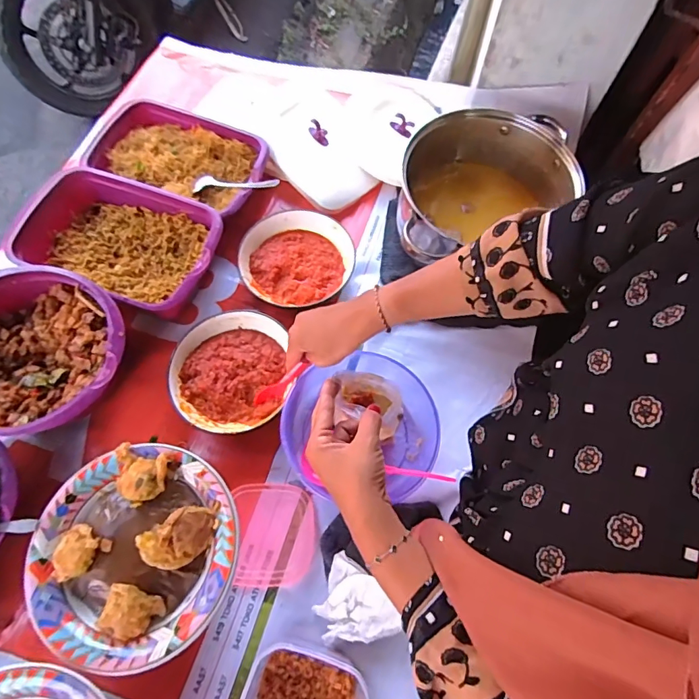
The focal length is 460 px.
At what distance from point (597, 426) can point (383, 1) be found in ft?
9.053

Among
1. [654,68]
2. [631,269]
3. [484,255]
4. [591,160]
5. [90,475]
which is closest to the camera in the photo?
[631,269]

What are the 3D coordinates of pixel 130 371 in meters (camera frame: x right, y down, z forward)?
(-0.312, 0.031, 0.657)

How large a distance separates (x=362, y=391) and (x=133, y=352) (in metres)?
0.350

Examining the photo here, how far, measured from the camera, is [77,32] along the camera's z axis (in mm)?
1481

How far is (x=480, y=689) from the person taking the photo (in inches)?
12.84

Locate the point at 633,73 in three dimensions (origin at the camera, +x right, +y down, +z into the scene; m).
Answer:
(0.422, -0.410, 0.685)

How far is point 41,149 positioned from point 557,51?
5.585ft

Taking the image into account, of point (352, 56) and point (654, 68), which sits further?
point (352, 56)

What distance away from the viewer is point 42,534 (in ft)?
1.648

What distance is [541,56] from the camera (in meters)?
0.692

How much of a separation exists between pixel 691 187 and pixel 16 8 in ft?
6.207

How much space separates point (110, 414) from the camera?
2.083 feet

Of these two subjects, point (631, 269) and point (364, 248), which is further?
point (364, 248)

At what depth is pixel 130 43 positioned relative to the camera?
1.536m

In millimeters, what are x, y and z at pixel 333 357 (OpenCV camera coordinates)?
(-18, 9, 500)

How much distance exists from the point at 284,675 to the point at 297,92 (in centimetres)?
90.3

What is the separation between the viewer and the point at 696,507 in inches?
7.71

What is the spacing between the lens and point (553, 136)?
0.669 metres

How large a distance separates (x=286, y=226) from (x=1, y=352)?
42.7 centimetres

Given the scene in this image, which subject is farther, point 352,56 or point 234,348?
point 352,56

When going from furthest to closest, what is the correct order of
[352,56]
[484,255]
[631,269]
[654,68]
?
[352,56], [654,68], [484,255], [631,269]

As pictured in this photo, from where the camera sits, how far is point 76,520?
517mm
